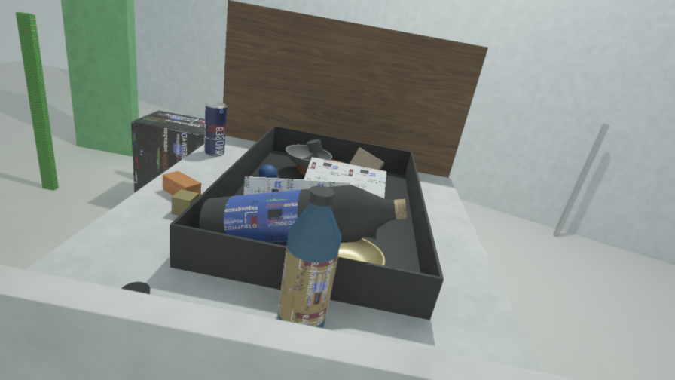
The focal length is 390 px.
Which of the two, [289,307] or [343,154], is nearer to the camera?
[289,307]

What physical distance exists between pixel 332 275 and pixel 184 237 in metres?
0.233

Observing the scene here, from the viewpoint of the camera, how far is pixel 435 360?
0.684 feet

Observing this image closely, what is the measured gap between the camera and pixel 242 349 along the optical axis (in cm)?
20.1

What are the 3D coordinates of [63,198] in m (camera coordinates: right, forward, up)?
(-1.648, 2.351, -0.052)

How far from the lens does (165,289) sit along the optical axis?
0.548m

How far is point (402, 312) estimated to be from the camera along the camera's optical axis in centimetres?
58.1

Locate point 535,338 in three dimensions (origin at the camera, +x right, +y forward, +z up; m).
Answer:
(0.967, 1.910, -0.724)

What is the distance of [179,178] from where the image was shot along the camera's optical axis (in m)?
0.798

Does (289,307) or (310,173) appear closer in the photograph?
(289,307)

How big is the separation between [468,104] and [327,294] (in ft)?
2.806

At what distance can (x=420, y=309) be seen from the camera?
0.576 m

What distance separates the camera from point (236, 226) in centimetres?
58.5

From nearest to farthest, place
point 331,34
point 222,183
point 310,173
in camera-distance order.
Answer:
point 222,183
point 310,173
point 331,34

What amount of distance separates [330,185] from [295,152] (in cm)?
33.1

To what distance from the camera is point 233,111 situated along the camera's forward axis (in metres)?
1.224

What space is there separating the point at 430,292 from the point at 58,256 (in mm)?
546
